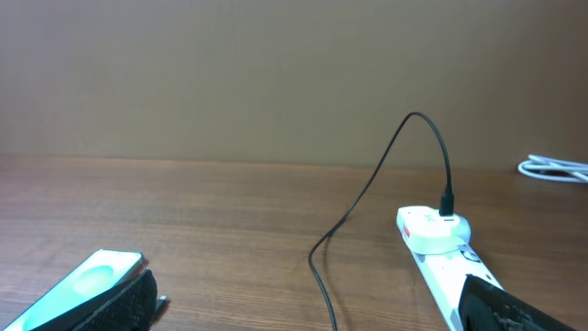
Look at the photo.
> how far the phone from gripper fingers
A. 14 inches
B. 7 inches
C. 3 inches
D. 30 inches
A
